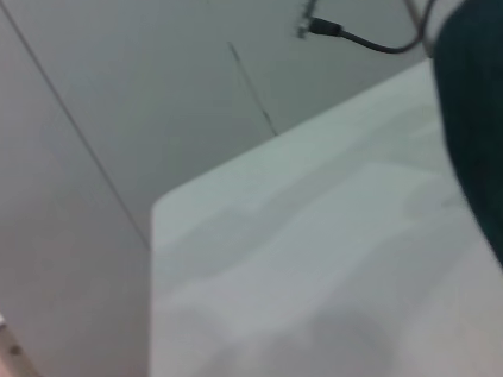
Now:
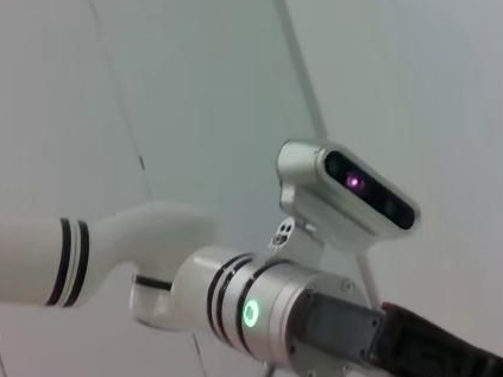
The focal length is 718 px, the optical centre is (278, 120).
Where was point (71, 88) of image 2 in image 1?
out of view
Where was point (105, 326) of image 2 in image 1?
[142, 36]
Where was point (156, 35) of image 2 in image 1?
out of view
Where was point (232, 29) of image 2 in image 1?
out of view
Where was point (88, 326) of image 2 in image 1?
[126, 38]
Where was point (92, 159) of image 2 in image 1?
out of view
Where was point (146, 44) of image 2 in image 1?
out of view
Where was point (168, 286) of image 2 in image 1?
out of view
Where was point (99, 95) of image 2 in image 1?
out of view
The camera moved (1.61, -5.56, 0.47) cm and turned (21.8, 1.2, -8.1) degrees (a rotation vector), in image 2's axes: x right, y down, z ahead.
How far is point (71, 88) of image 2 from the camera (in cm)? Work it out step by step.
In image 1: out of view, so can't triangulate
Depth by eye ≈ 132.6 cm
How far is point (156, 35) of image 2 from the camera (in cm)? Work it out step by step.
In image 1: out of view, so can't triangulate
Depth by eye ≈ 134.7 cm
